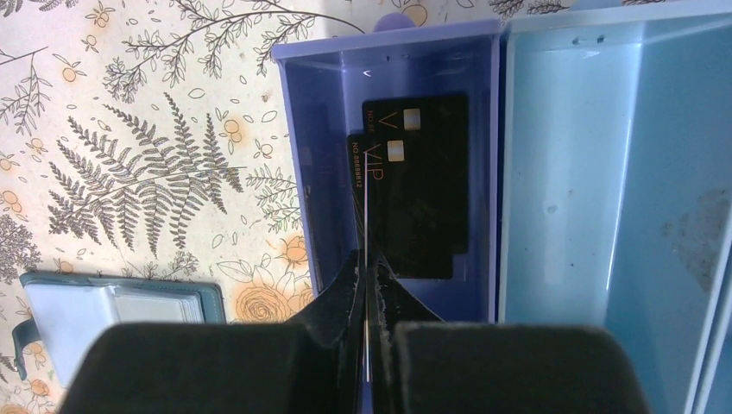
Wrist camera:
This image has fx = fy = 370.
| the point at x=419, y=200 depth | 20.4 centimetres. |
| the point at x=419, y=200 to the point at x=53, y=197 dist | 24.9 centimetres. |
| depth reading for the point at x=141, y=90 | 21.8 centimetres. |
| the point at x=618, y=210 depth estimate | 19.1 centimetres. |
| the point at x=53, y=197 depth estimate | 25.3 centimetres. |
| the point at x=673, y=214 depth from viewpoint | 14.9 centimetres. |
